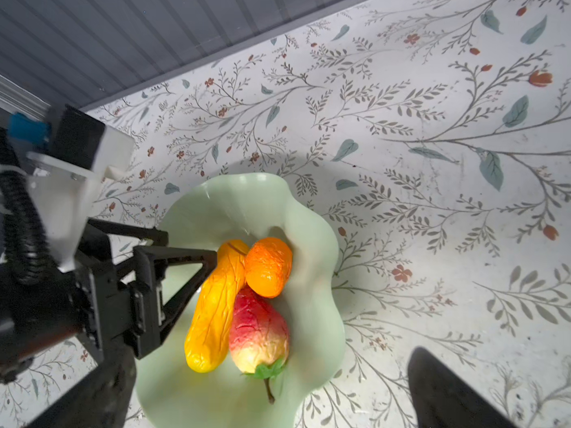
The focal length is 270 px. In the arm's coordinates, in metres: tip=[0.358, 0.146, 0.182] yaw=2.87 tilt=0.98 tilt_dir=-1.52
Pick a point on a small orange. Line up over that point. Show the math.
Small orange: at (268, 259)
Spot straight below the gripper: (341, 354)
Error right in the image ≈ -0.058 m
Error up in the image ≈ 0.069 m
Image right, in the arm's axes = (cos(yaw), sin(yaw)) = (cos(2.87), sin(2.87)) = (-0.963, 0.268)
Image up, in the arm's axes = (-sin(yaw), cos(yaw)) = (-0.268, -0.963)
Move = error right * image right + error up * image up = -0.058 * (-0.963, 0.268) + 0.069 * (-0.268, -0.963) = (0.037, -0.082) m
Goal = tip + move = (0.358, 0.146) + (0.037, -0.082) = (0.395, 0.064) m
Length of the move = sqrt(0.037^2 + (-0.082)^2) = 0.090 m
Lined up before the move (within 0.02 m)? 0.090 >= 0.02, so no
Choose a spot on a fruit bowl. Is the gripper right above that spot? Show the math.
Fruit bowl: at (211, 413)
Spot straight below the gripper: (341, 354)
Error right in the image ≈ -0.124 m
Error up in the image ≈ -0.044 m
Image right, in the arm's axes = (cos(yaw), sin(yaw)) = (cos(2.87), sin(2.87)) = (-0.963, 0.268)
Image up, in the arm's axes = (-sin(yaw), cos(yaw)) = (-0.268, -0.963)
Move = error right * image right + error up * image up = -0.124 * (-0.963, 0.268) + (-0.044) * (-0.268, -0.963) = (0.131, 0.009) m
Goal = tip + move = (0.358, 0.146) + (0.131, 0.009) = (0.489, 0.155) m
Length of the move = sqrt(0.131^2 + 0.009^2) = 0.131 m
Lined up (within 0.02 m)? 0.131 >= 0.02, so no
